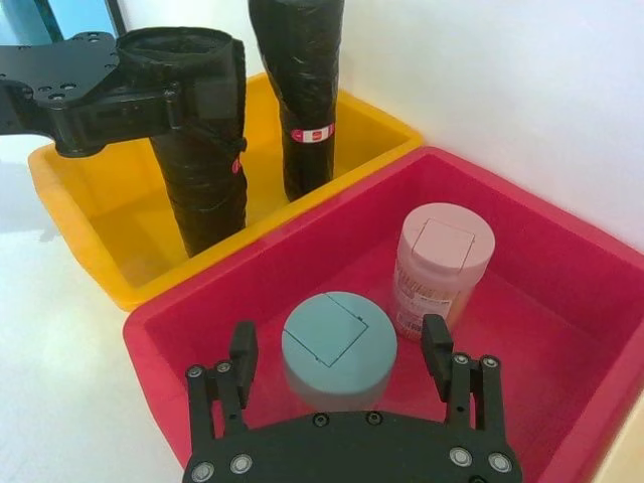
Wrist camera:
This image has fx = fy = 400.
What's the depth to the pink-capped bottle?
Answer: 19.8 centimeters
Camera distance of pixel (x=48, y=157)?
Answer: 28.1 centimeters
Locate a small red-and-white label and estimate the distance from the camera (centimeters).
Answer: (x=311, y=134), 28.6 centimeters
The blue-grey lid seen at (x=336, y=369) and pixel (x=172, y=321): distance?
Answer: 9.3 centimeters
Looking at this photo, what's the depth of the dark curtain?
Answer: not in view
